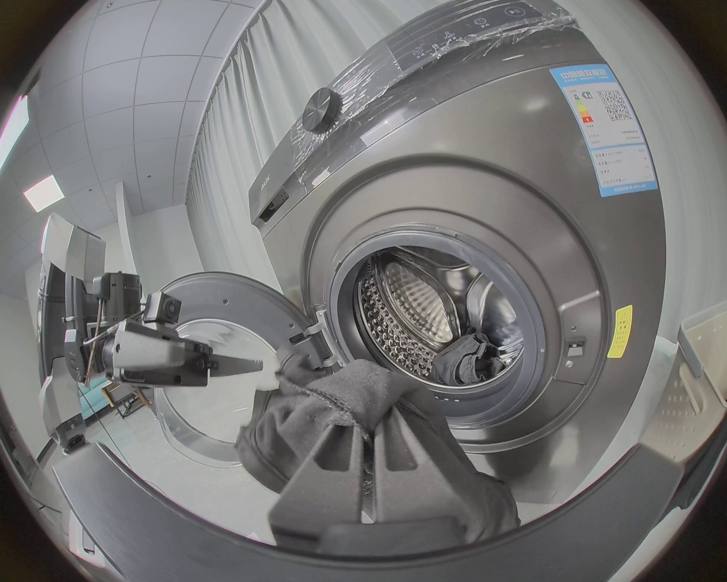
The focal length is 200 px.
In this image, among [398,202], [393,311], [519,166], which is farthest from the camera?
[393,311]

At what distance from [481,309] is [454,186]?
1.268 feet

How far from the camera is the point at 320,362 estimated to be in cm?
36.4

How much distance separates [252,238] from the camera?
1.468 metres

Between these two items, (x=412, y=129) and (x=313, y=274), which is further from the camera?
(x=313, y=274)

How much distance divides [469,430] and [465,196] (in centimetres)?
33.9

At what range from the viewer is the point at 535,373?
162mm

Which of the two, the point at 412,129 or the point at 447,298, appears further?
the point at 447,298

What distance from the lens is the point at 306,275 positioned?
14.01 inches

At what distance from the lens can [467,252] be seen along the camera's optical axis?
17.2cm

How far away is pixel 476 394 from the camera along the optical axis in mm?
289

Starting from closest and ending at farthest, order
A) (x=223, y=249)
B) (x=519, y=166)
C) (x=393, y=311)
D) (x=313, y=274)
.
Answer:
1. (x=519, y=166)
2. (x=313, y=274)
3. (x=393, y=311)
4. (x=223, y=249)

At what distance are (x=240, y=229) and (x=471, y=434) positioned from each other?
6.640 ft

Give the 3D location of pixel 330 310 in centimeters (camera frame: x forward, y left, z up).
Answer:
(34.5, 5.9, -3.6)

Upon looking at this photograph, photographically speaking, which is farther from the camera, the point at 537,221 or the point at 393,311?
the point at 393,311

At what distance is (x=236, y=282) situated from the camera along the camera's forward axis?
0.313 m

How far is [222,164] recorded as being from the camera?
1.489 meters

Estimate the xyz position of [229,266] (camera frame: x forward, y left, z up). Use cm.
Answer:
(209.4, 162.8, 29.7)

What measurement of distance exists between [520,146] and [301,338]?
395 millimetres

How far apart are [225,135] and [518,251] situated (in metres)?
2.347

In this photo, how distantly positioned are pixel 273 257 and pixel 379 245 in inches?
10.86

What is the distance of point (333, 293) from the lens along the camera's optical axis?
321mm

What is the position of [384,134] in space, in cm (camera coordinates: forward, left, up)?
(16.5, -2.1, 15.6)
